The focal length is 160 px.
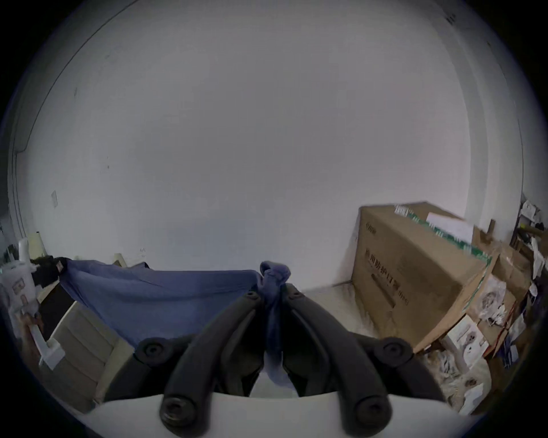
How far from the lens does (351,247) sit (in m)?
0.839

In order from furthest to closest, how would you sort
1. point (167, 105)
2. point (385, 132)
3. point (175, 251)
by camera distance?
point (175, 251), point (385, 132), point (167, 105)

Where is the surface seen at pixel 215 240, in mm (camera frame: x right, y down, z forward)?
(-291, 104, 764)

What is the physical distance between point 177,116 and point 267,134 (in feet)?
1.369

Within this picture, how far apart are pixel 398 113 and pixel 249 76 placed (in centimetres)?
74.9

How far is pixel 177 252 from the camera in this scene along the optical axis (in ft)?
2.552

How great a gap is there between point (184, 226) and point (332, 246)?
0.768 meters

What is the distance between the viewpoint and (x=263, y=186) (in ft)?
2.247

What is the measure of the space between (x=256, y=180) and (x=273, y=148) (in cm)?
15.1

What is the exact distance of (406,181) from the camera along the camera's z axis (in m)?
0.701

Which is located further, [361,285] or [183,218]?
[361,285]

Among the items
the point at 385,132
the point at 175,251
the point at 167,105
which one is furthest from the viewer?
the point at 175,251

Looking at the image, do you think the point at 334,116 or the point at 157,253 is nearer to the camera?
the point at 334,116

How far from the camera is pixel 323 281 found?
91.4cm

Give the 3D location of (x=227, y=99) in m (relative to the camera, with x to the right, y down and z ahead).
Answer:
(-0.194, -0.496, 0.534)

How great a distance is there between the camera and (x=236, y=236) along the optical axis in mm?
765

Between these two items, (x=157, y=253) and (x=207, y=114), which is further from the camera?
(x=157, y=253)

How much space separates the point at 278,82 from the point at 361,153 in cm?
48.5

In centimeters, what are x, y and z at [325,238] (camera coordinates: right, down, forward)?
(26.3, 10.0, 80.2)

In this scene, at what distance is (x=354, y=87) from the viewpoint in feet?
1.702

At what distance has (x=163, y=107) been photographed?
51.0cm

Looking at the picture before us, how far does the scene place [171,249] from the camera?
0.770 m

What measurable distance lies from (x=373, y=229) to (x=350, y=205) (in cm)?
16.8
